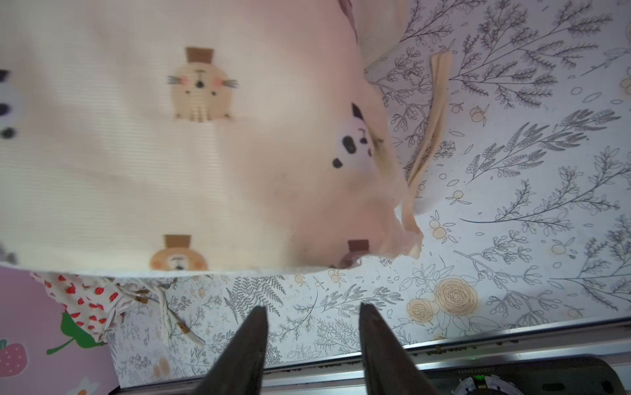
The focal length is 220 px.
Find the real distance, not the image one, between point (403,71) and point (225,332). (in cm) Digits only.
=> 47.1
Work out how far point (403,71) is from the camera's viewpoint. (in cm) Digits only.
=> 24.4
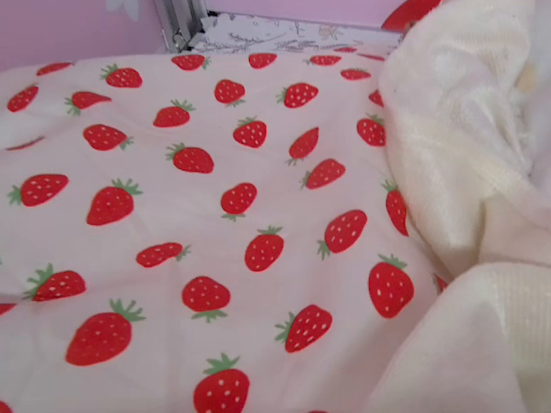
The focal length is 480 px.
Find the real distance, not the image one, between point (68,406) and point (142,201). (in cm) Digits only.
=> 7.6
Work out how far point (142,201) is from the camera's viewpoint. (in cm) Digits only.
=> 20.0
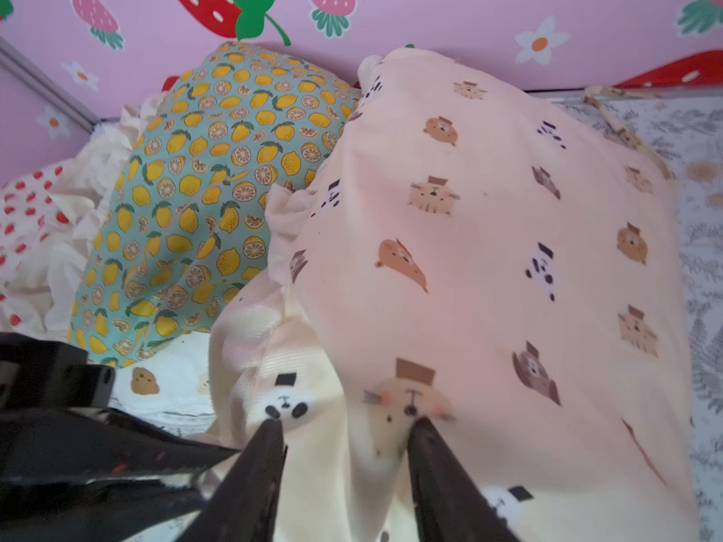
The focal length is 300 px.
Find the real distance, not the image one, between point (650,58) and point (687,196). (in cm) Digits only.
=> 16.7
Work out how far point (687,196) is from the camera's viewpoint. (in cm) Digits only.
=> 36.6
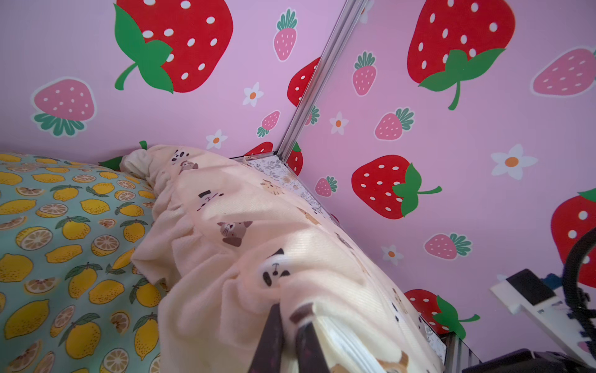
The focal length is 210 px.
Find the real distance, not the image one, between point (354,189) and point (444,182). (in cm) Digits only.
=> 22.5
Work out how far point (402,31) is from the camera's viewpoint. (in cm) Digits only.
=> 47.1
